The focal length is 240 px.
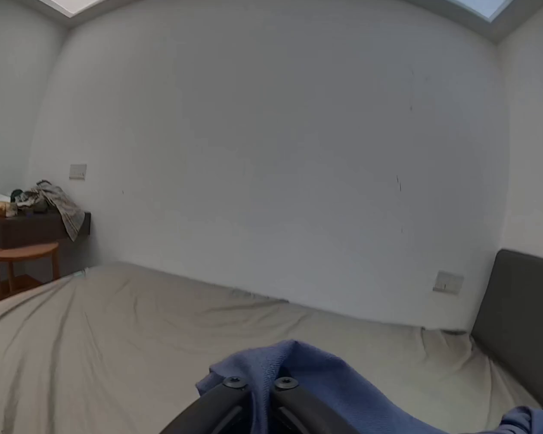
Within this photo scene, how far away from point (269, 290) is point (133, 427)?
0.856 m

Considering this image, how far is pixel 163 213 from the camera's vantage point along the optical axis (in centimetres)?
116.7

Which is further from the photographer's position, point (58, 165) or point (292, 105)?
point (58, 165)

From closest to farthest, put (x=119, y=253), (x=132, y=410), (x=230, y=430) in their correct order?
(x=230, y=430) → (x=132, y=410) → (x=119, y=253)

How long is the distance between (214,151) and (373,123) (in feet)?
2.442

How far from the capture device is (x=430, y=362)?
0.669 m

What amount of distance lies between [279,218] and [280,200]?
0.081 metres

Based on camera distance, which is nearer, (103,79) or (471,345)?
(471,345)

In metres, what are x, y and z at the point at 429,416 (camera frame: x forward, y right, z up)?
(0.396, 0.423, -0.489)

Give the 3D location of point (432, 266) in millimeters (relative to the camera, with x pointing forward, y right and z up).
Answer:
(990, 770, -203)

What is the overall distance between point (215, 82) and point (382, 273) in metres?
1.224

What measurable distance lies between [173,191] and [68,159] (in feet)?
3.047

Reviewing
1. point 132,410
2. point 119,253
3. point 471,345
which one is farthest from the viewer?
point 119,253

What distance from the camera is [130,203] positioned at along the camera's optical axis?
119.4cm

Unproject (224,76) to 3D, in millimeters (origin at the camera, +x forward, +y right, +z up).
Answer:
(1120, -227, 725)

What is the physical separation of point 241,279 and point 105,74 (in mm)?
1588

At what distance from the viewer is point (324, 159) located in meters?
1.062

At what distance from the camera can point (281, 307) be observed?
3.282ft

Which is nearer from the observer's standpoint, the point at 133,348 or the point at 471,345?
the point at 133,348

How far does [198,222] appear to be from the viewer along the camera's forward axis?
1.141 metres

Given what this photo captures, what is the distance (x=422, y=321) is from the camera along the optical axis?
994 mm

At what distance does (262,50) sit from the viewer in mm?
1096

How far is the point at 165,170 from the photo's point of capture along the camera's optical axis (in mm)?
1162
